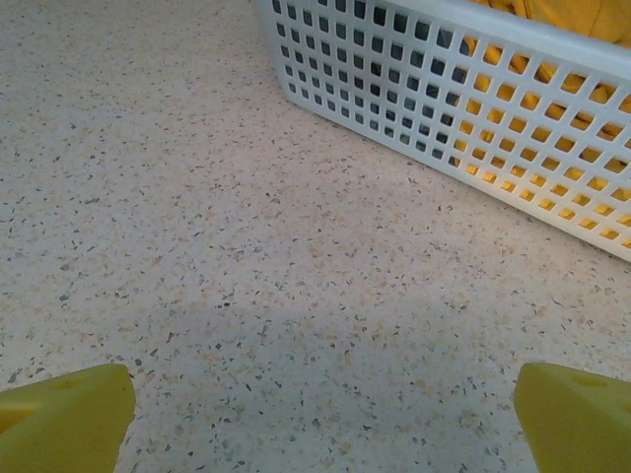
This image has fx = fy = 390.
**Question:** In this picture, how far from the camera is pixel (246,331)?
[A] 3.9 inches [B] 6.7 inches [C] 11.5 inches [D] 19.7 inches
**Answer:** [B]

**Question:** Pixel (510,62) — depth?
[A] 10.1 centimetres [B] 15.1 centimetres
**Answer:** [B]

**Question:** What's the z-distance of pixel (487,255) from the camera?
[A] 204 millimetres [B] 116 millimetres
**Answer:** [A]

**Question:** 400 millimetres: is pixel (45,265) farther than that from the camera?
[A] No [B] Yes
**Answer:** [A]

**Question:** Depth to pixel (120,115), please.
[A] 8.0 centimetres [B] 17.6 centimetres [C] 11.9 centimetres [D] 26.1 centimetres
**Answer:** [D]

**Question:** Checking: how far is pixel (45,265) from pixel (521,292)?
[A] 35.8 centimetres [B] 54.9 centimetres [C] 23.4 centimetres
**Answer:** [C]

